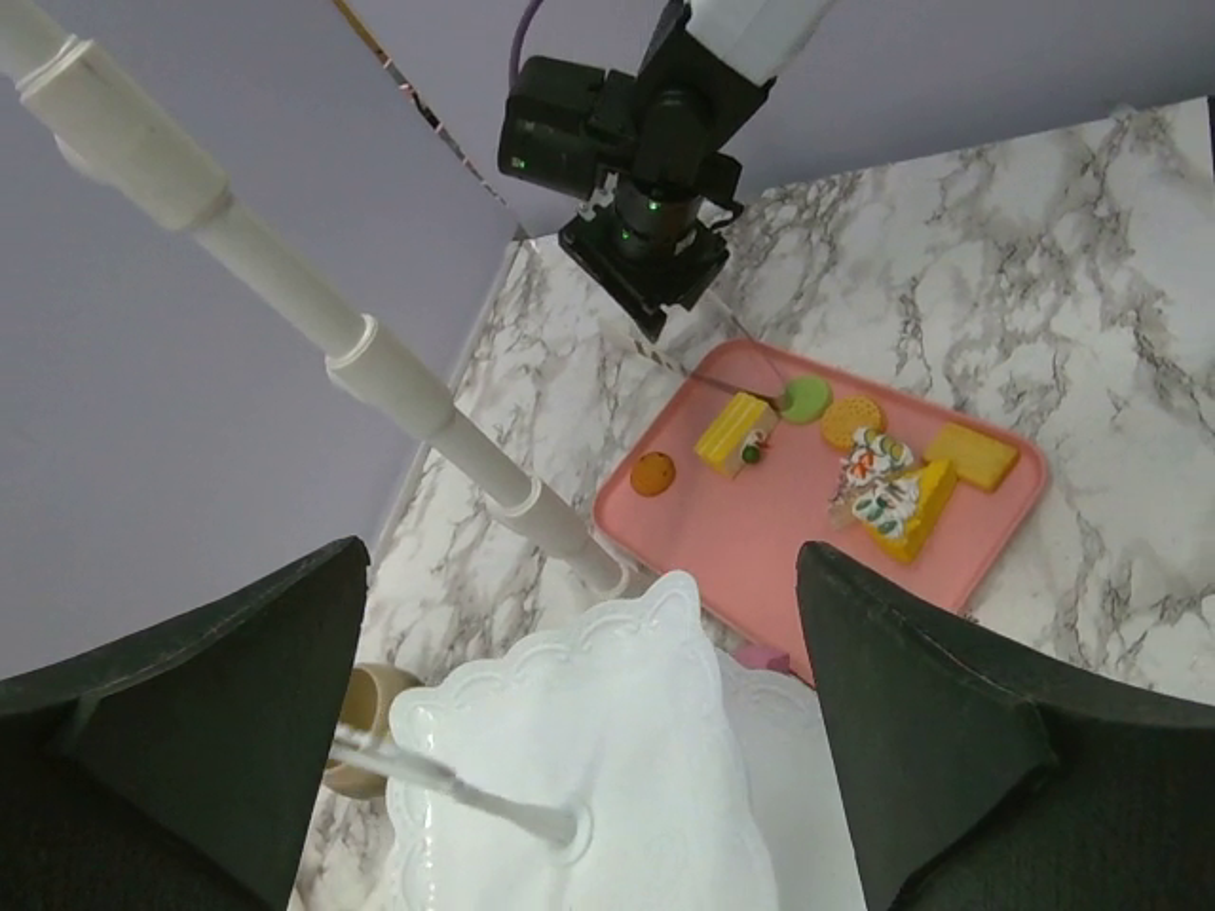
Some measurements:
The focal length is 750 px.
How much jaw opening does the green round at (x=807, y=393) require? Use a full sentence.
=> From the image, the width of the green round at (x=807, y=393) is estimated at 3.9 cm.
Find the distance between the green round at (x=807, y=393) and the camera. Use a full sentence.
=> From the lens, the green round at (x=807, y=393) is about 61.3 cm away.
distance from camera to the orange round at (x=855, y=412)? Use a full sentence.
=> The camera is separated from the orange round at (x=855, y=412) by 57.6 cm.
